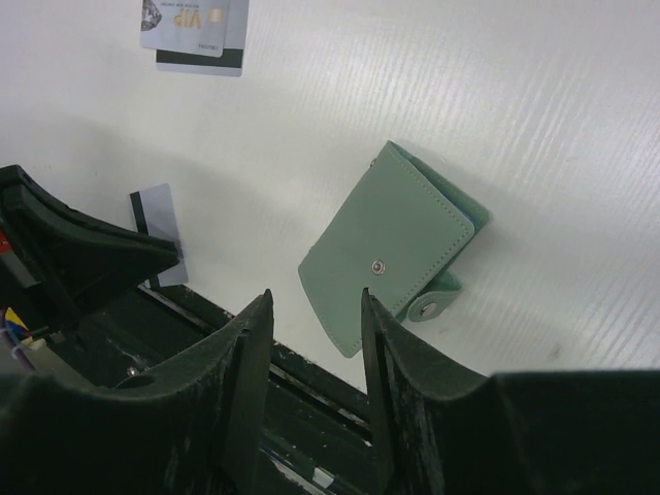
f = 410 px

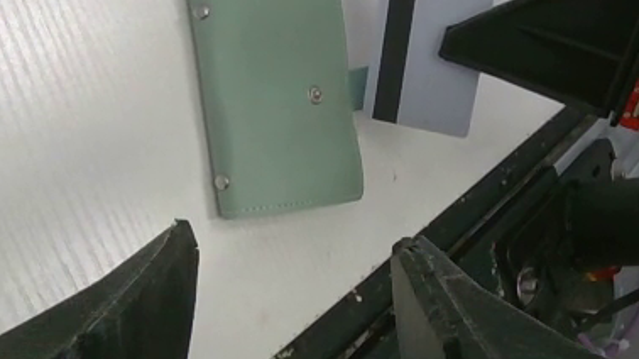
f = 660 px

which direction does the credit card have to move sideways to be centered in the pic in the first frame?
right
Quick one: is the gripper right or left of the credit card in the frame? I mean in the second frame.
left
